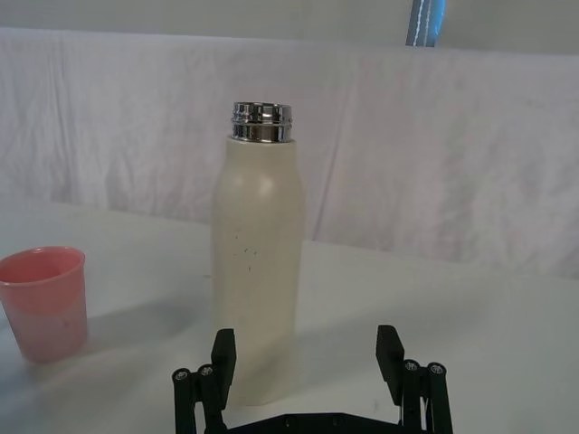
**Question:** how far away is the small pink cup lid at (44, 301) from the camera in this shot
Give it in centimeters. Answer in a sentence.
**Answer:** The distance between the lens and the small pink cup lid at (44, 301) is 28.4cm.

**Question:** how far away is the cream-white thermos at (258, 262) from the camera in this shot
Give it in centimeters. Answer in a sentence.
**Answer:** The distance between the lens and the cream-white thermos at (258, 262) is 23.4cm.

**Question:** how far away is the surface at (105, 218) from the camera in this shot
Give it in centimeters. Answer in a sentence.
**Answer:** The distance between the lens and the surface at (105, 218) is 62.7cm.

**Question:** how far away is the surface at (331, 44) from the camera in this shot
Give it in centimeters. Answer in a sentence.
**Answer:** The distance between the lens and the surface at (331, 44) is 55.3cm.

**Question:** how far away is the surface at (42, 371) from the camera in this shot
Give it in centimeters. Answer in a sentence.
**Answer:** The distance between the lens and the surface at (42, 371) is 29.7cm.

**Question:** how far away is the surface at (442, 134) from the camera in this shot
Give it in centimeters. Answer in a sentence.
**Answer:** The distance between the lens and the surface at (442, 134) is 55.2cm.

